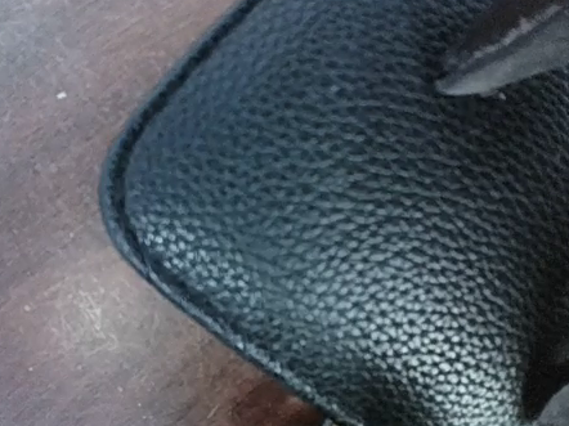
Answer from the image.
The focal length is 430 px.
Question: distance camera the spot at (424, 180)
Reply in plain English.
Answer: That's 8.3 cm.

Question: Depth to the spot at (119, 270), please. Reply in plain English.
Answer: That's 9.2 cm.

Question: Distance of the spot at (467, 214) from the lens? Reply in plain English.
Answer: Depth: 8.1 cm.

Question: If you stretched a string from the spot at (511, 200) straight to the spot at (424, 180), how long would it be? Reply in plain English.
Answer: Roughly 1.9 cm.

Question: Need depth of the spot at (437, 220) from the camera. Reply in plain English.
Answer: About 8.2 cm.

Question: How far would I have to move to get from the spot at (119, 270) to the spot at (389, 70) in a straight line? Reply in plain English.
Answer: My estimate is 7.4 cm.

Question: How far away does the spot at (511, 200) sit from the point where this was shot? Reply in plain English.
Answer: Roughly 8.1 cm from the viewpoint.

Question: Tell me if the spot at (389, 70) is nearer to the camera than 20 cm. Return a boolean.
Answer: true

